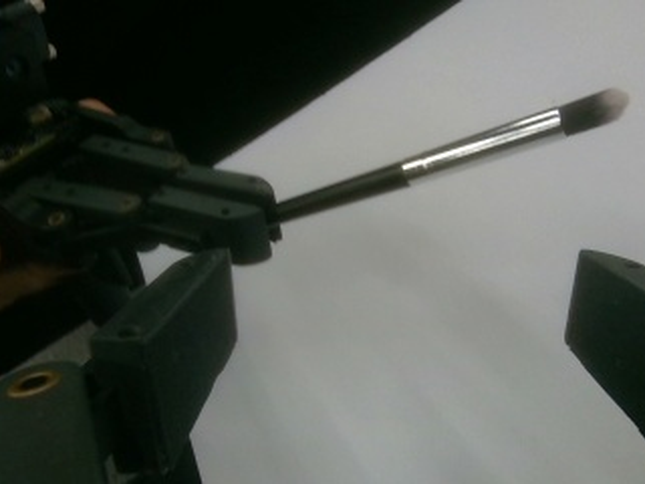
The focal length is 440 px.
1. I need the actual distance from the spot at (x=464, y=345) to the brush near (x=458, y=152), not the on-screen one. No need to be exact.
Estimated: 13 cm.
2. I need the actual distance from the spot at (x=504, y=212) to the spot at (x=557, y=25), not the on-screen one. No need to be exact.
Estimated: 25 cm.
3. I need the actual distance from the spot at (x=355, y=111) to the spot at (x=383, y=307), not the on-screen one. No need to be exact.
Estimated: 24 cm.
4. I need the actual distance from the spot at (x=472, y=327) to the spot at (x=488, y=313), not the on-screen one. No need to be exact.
Estimated: 1 cm.
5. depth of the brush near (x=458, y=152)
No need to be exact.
Maybe 12 cm.
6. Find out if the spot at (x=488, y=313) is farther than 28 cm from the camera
no
